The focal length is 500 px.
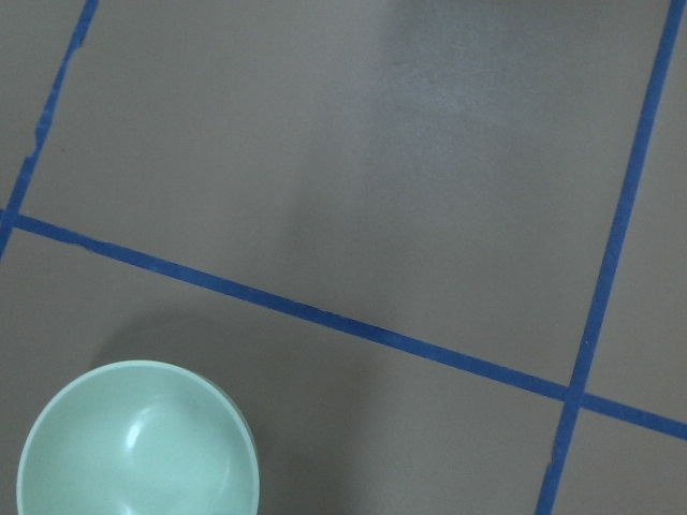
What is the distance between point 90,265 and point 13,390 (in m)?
0.097

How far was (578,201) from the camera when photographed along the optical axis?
328mm

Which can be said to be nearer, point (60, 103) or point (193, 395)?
point (193, 395)

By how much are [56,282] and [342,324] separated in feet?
0.647

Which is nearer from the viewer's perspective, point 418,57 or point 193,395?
point 193,395

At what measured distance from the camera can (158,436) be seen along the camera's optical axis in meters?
0.319

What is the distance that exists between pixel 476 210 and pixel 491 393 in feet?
0.390

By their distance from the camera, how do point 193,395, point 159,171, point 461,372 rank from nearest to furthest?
point 193,395 < point 461,372 < point 159,171

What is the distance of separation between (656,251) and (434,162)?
0.511 feet

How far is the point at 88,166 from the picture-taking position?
0.345m

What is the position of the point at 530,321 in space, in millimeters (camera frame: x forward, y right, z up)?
(322, 121, -42)

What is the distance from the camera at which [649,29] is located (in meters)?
0.338

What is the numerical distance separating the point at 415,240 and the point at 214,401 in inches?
6.33

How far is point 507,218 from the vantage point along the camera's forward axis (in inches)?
12.96

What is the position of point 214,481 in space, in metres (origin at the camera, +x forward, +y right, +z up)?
(0.315, -0.083, -0.143)

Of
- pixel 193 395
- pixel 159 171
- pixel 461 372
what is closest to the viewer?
pixel 193 395

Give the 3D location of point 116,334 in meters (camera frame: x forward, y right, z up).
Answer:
(0.333, -0.153, -0.053)

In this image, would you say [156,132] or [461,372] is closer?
[461,372]

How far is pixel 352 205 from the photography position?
1.097 feet

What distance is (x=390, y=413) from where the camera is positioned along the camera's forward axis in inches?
12.59

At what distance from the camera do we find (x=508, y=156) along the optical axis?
333mm

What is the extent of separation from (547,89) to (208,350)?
28.8 cm

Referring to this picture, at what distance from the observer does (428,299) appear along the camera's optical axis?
1.069 feet
